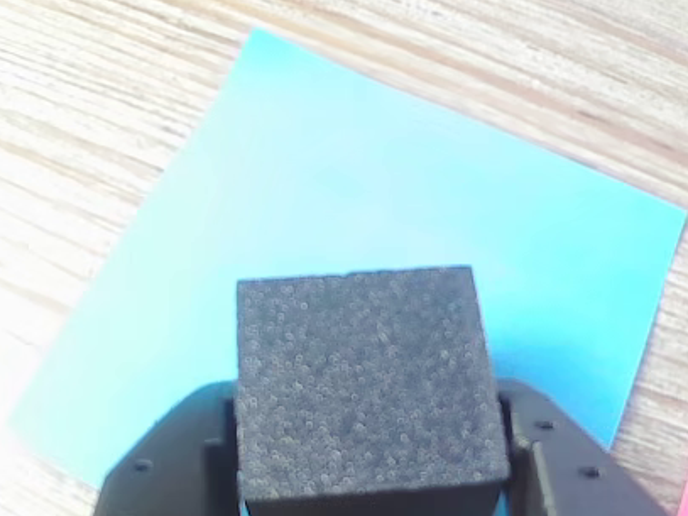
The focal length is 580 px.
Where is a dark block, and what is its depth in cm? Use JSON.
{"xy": [371, 433], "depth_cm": 10.6}
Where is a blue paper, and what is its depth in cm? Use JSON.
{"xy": [315, 171], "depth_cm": 15.9}
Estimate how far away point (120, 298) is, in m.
0.14
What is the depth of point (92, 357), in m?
0.14
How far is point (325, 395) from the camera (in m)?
0.11
